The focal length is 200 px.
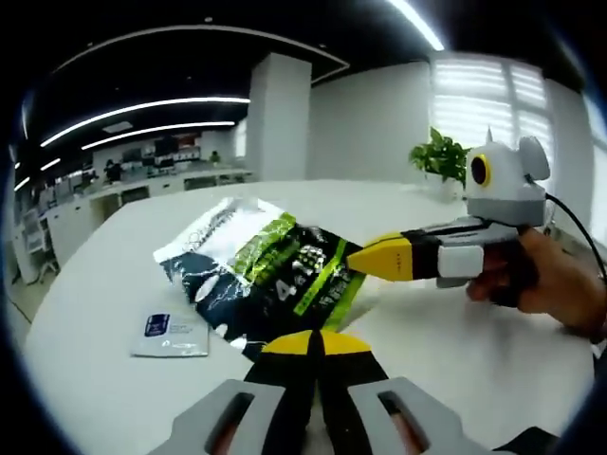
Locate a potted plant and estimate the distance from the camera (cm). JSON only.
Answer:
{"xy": [437, 155], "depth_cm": 77.0}

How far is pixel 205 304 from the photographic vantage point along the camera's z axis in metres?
0.128

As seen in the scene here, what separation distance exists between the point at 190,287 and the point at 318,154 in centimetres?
371.4

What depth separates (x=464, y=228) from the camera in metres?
0.134

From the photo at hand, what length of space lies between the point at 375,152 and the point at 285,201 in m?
2.542

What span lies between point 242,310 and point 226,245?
2.31 inches

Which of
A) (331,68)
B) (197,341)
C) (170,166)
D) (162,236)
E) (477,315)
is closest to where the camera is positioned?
(197,341)

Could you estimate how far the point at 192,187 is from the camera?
2.294m

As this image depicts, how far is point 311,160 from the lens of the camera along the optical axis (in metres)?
3.655

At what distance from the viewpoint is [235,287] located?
0.138 meters

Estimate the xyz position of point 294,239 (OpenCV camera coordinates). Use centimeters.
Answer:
(-1.5, -0.1, 16.6)

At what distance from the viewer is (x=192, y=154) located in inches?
163.62

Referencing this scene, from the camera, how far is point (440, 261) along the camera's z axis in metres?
0.110

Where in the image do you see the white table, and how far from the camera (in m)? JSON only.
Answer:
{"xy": [455, 360], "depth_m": 0.096}

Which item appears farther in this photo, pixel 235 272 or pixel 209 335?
pixel 235 272

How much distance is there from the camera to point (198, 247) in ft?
0.507

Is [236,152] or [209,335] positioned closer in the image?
[209,335]

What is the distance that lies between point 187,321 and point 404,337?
6.46 inches

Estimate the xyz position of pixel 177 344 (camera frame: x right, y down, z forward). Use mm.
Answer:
(-93, 72, 101)
